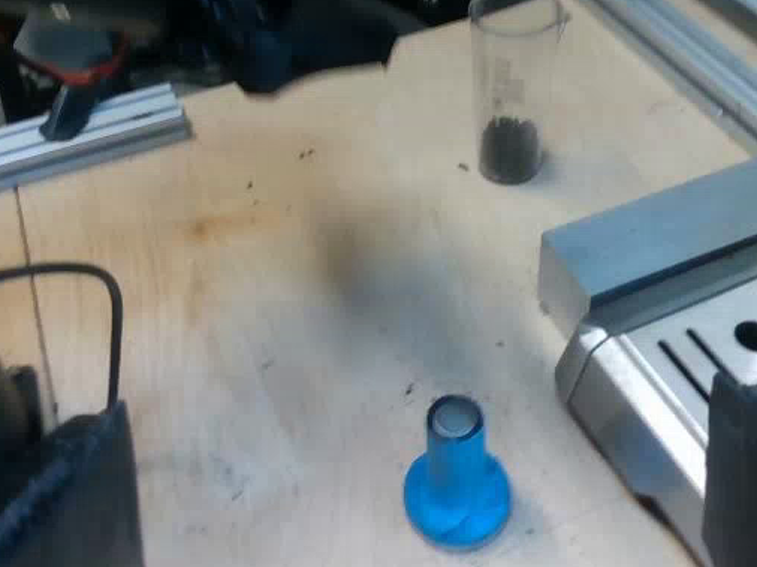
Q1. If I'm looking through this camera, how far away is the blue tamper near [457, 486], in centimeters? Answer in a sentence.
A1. The blue tamper near [457, 486] lies at roughly 39.3 cm from the camera.

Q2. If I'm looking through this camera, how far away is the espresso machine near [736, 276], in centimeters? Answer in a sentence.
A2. The espresso machine near [736, 276] lies at roughly 45.0 cm from the camera.

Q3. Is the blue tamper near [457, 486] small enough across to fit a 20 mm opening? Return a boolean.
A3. false

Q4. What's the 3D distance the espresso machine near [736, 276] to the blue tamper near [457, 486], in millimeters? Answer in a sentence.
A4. Going straight from the espresso machine near [736, 276] to the blue tamper near [457, 486] covers 176 mm.

